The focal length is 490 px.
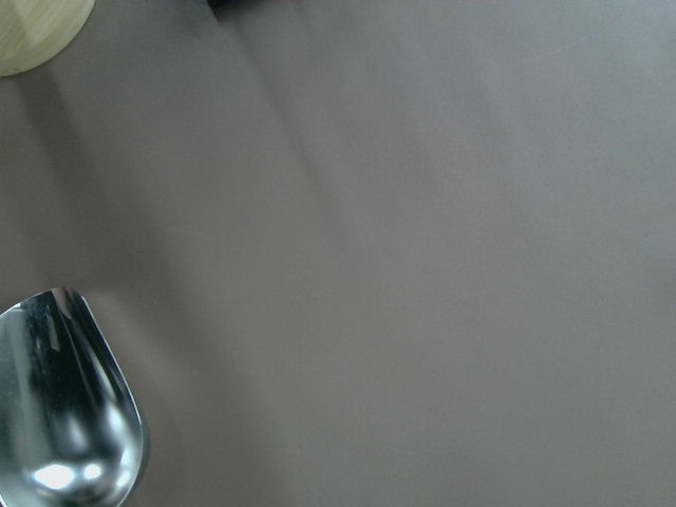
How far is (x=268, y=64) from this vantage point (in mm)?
331

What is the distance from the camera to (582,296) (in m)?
0.342

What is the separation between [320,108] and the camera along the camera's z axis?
13.11 inches

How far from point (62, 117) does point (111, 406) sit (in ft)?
0.635

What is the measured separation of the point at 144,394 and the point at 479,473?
23.9cm

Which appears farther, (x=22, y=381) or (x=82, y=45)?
(x=82, y=45)

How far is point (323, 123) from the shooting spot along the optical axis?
33.3 centimetres

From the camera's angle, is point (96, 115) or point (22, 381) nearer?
point (22, 381)

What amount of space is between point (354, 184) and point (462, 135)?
8.1 cm

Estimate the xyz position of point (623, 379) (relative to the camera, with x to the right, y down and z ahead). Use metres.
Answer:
(0.201, 0.090, 0.344)

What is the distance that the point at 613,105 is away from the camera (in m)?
0.339

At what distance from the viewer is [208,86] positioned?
330 mm

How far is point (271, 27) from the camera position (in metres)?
0.331

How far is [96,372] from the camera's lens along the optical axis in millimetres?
310

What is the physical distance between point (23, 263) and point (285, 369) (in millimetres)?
191

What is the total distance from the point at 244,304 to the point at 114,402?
10.0cm

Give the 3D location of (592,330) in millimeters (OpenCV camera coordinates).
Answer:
(177, 55, 343)

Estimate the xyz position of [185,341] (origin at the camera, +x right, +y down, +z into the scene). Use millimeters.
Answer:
(-105, 61, 334)

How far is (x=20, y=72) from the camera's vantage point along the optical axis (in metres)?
0.326

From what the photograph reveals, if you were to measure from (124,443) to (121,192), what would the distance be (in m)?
0.162
